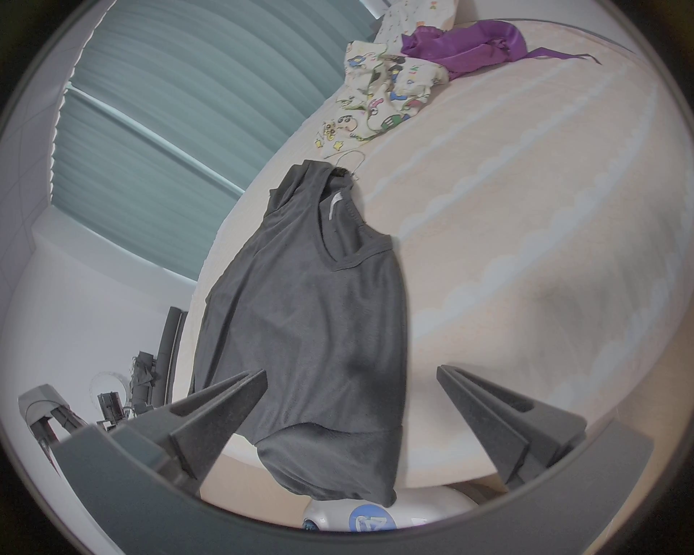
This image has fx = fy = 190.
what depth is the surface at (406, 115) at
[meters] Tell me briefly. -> About 0.215m.
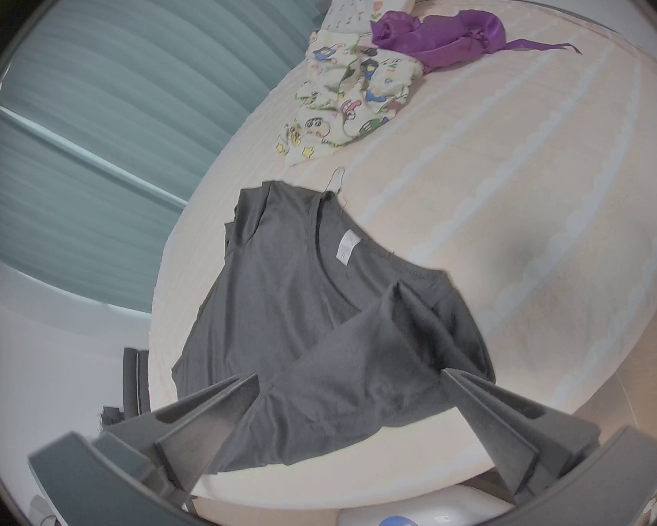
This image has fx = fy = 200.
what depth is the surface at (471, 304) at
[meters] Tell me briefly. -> About 0.123m.
